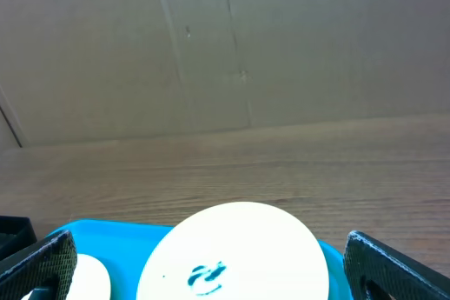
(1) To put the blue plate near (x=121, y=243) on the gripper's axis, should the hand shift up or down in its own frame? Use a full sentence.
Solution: To aim directly at the blue plate near (x=121, y=243), the end effector must shift, in its own frame, down.
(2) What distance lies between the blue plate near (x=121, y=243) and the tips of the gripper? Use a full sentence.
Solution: Measured at the fingertips, my distance to the blue plate near (x=121, y=243) is 34.2 cm.
